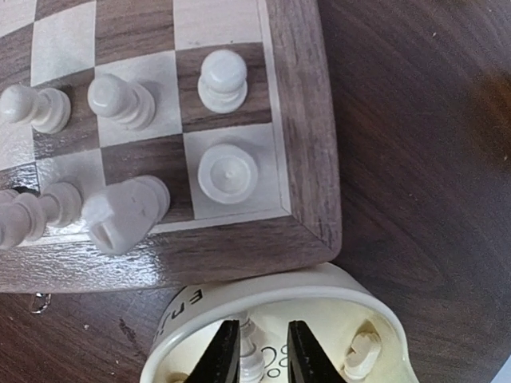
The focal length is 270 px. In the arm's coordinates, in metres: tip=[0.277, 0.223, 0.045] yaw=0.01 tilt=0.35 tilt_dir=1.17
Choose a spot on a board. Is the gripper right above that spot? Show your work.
Board: pixel (57, 43)
Where the gripper would land: (256, 306)
Error right in the picture ≈ -0.077 m
Error up in the picture ≈ 0.114 m
Picture right, in the arm's axes = (cos(yaw), sin(yaw)) = (cos(0.01), sin(0.01)) = (1.000, 0.010)
Picture up, in the arm's axes = (-sin(yaw), cos(yaw)) = (-0.010, 1.000)
Move = error right × picture right + error up × picture up = -0.077 × (1.000, 0.010) + 0.114 × (-0.010, 1.000) = (-0.078, 0.113) m
Goal = tip + move = (0.277, 0.223) + (-0.078, 0.113) = (0.199, 0.336) m
Distance to move = √((-0.078)² + 0.113²) = 0.137 m
Lined up (within 0.02 m)? 0.137 ≥ 0.02, so no
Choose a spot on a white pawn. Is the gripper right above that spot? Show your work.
White pawn: pixel (222, 81)
Where the gripper would land: (256, 306)
Error right in the picture ≈ -0.011 m
Error up in the picture ≈ 0.083 m
Picture right, in the arm's axes = (cos(yaw), sin(yaw)) = (cos(0.01), sin(0.01)) = (1.000, 0.010)
Picture up, in the arm's axes = (-sin(yaw), cos(yaw)) = (-0.010, 1.000)
Move = error right × picture right + error up × picture up = -0.011 × (1.000, 0.010) + 0.083 × (-0.010, 1.000) = (-0.012, 0.083) m
Goal = tip + move = (0.277, 0.223) + (-0.012, 0.083) = (0.265, 0.306) m
Distance to move = √((-0.012)² + 0.083²) = 0.084 m
Lined up (within 0.02 m)? 0.084 ≥ 0.02, so no
